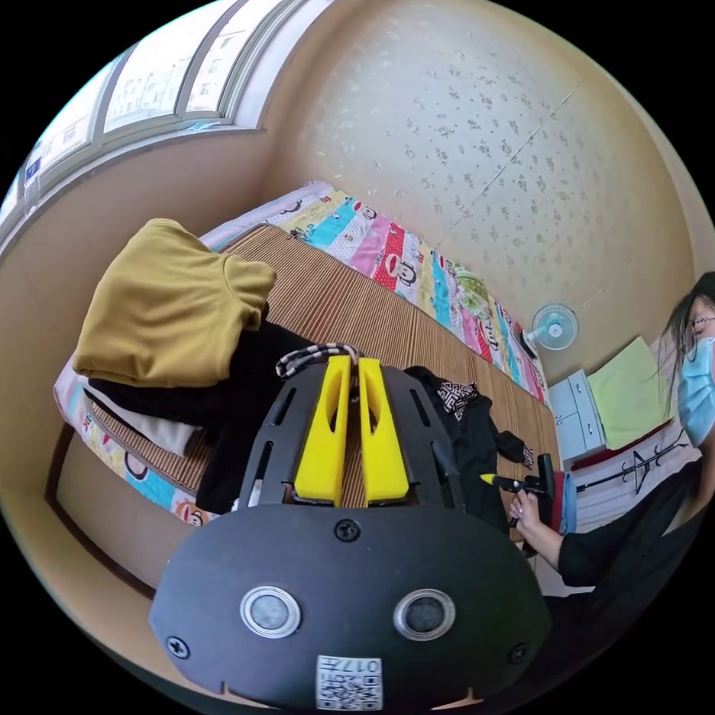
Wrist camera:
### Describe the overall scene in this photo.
A wide fisheye view shows a bedroom with a bed covered by a brown slatted mat over colorful cartoon-print bedding. Mustard, black and white clothes lie on the bed, in front of a black gripper with yellow fingers. On the right, a person in a blue face mask and dark clothing holds another black device with a yellow tip, and windows are at the upper left.

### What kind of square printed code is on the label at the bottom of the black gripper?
A QR code

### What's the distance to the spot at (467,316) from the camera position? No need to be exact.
About 109 cm

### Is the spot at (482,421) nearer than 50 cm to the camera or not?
No

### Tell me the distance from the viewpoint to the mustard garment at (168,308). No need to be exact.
About 21 cm

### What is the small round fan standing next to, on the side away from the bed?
A small white drawer unit

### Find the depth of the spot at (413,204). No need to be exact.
About 117 cm

